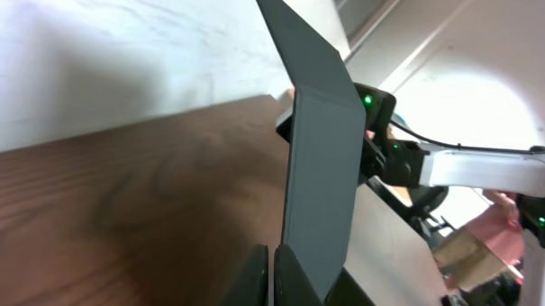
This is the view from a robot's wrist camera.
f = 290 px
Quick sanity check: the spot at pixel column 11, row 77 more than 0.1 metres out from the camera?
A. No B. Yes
B

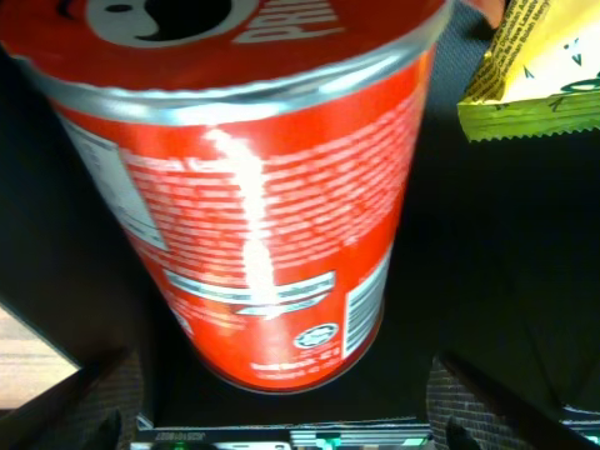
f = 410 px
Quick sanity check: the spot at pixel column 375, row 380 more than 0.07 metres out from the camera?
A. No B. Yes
B

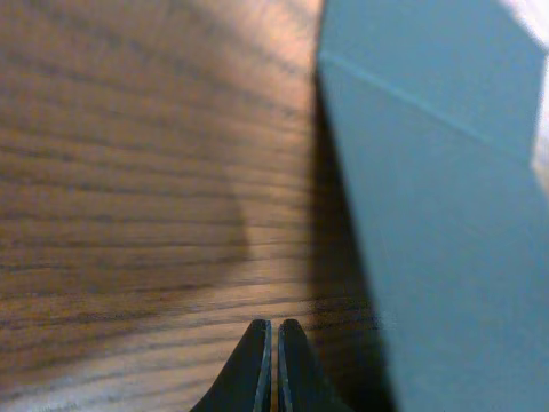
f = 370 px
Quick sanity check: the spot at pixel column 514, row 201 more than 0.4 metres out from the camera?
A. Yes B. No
B

